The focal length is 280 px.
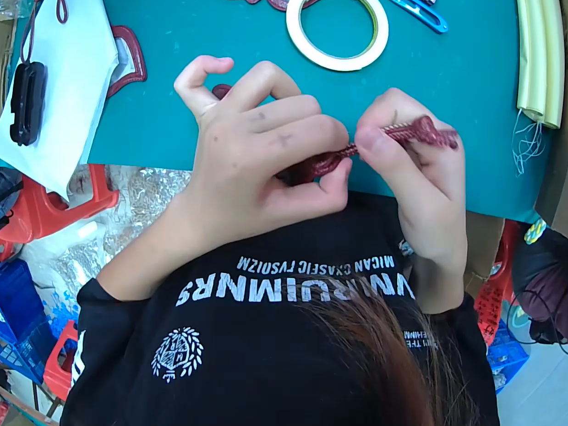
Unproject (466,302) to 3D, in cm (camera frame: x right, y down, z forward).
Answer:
(23.0, 10.9, 28.4)

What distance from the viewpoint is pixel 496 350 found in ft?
3.667

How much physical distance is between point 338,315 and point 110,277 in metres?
0.216

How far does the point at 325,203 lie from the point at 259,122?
5.5 cm

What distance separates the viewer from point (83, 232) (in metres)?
1.084

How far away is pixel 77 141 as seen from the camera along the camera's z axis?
0.267 meters

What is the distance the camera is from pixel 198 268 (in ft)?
0.764

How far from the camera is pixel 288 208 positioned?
0.155 meters

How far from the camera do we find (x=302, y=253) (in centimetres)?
24.8

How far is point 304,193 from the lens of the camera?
154 mm

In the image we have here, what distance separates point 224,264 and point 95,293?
160mm

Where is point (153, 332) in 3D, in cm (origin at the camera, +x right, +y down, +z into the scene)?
(-10.9, 10.2, 20.4)

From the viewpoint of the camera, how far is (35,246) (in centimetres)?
110.2

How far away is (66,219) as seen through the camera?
75.9 centimetres

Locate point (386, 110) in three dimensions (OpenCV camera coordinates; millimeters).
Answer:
(54, -53, 133)
